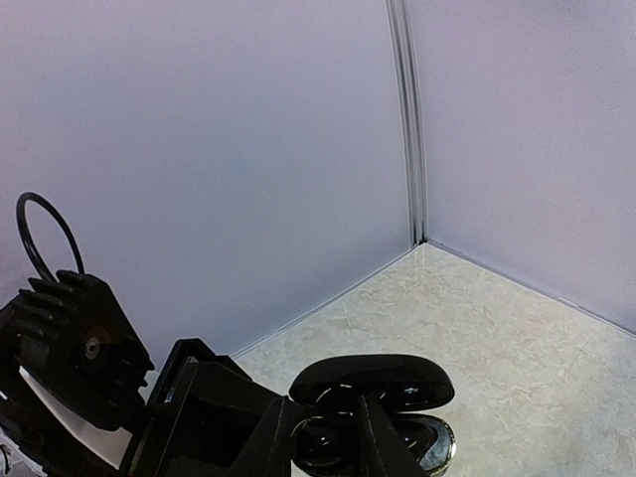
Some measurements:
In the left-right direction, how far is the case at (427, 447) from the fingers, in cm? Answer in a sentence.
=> The left-right offset of the case at (427, 447) with respect to the end effector is 3 cm to the right.
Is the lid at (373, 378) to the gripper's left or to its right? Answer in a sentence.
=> To grasp the lid at (373, 378), the jaws have to slide right.
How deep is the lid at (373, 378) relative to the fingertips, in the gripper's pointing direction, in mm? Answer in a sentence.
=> Depth-wise, along the approach, the lid at (373, 378) lies in front of the fingers by 8 mm.
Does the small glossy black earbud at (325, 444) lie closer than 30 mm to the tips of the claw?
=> Yes.
